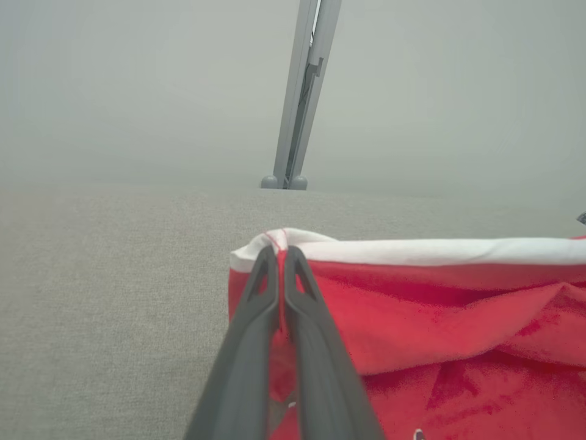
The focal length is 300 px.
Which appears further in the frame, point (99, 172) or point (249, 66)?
point (99, 172)

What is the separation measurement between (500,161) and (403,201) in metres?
0.51

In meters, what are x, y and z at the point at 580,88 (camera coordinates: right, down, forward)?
(0.674, -0.308, 0.679)

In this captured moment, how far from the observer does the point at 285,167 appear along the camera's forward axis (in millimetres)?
693

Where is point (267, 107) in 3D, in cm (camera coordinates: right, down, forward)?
(-5.1, -22.6, 59.7)

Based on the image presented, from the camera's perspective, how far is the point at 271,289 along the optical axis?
3.22 inches

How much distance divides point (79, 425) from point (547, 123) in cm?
100.5

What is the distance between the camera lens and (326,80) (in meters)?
0.60

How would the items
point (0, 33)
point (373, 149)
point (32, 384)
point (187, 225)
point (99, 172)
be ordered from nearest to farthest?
point (32, 384)
point (187, 225)
point (0, 33)
point (99, 172)
point (373, 149)

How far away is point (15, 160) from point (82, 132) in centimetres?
15.5

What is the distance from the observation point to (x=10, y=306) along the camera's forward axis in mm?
218

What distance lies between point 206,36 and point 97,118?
256mm

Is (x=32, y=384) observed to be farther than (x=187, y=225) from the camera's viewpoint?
No

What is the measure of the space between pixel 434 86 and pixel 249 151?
419 mm

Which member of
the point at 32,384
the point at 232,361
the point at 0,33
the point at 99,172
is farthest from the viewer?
the point at 99,172

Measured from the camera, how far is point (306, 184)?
0.73 metres

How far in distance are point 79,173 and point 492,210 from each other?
0.79m

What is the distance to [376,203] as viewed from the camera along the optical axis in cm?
43.8

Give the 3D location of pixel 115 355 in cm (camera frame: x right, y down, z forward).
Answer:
(-12.4, 9.5, 20.5)

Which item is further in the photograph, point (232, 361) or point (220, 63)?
point (220, 63)

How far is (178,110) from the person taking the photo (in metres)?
0.57

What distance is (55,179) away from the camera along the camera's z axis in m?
0.60

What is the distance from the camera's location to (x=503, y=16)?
0.56 m
